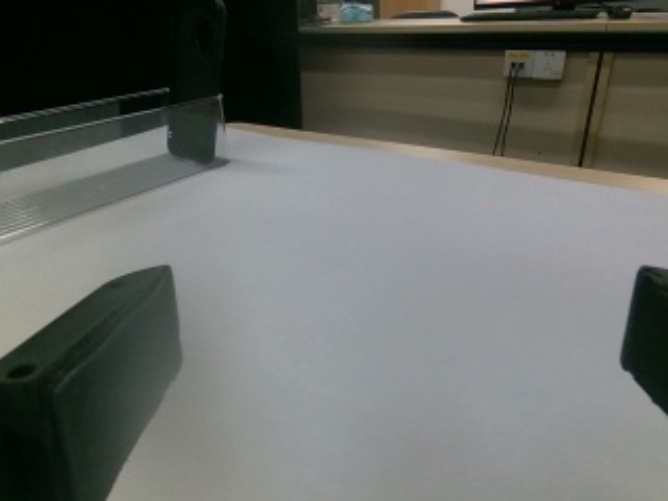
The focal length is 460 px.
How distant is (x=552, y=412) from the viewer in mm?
184

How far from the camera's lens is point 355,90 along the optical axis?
1701 millimetres

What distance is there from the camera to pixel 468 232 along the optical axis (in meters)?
0.327

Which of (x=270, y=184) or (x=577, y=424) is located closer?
(x=577, y=424)

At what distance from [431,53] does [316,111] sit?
1.728 feet

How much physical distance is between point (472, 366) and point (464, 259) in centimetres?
9.9

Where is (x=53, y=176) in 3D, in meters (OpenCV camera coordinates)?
(-0.227, -0.060, 0.378)

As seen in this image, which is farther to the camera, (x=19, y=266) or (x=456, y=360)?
(x=19, y=266)

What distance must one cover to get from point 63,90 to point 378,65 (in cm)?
105.9

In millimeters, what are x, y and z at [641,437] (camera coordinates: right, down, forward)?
(120, 73, 168)

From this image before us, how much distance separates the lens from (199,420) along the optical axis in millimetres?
197

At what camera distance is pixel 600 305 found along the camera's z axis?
0.240 meters

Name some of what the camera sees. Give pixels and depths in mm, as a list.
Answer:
- tray [51, 178]: 378 mm

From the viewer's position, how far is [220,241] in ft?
1.138

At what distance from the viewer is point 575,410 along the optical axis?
0.183 m

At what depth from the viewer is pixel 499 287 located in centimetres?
26.5

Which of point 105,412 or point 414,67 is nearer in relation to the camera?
point 105,412

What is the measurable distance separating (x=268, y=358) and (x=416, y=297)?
0.302 ft
